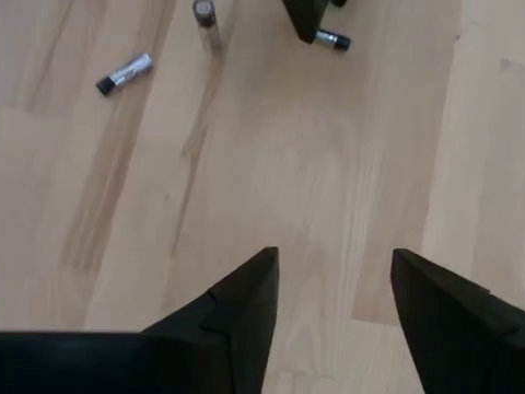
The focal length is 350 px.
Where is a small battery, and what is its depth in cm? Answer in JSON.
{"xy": [139, 65], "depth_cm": 25.9}
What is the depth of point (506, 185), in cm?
30.6
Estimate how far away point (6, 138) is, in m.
0.24
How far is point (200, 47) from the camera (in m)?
0.27
